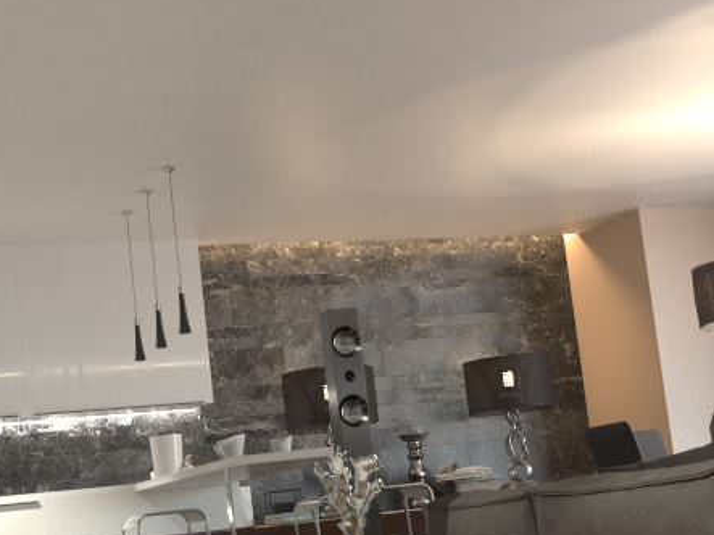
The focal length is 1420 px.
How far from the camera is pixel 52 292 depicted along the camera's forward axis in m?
8.50

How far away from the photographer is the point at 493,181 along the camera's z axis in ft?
27.1

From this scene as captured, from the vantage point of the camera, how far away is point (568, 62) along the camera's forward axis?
617 centimetres

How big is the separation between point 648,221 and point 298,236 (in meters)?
2.35

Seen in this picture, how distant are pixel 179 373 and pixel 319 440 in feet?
3.83

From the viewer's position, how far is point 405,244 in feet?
32.3

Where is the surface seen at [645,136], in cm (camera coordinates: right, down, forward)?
(154, -70, 760)

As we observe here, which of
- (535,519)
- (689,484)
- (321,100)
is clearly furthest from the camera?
(321,100)

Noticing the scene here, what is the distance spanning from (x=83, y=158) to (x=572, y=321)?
4.58 metres

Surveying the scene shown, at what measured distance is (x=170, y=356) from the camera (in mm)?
8688

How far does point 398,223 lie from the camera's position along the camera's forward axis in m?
9.12

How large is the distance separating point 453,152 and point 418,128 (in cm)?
58

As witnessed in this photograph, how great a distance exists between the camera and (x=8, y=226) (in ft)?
26.2

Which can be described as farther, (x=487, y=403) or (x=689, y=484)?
(x=487, y=403)

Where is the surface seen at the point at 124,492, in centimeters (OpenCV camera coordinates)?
(-133, 129, 806)

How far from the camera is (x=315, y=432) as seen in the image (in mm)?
9323

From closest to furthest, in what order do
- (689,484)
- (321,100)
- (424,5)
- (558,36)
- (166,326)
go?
(689,484), (424,5), (558,36), (321,100), (166,326)

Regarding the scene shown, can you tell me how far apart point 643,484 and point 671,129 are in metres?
4.83

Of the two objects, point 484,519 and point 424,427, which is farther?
point 424,427

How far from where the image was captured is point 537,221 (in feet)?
31.4

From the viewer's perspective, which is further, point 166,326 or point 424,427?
point 424,427

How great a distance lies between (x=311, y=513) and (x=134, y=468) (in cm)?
122

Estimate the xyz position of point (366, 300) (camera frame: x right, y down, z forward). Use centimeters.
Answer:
(7, 23, 966)
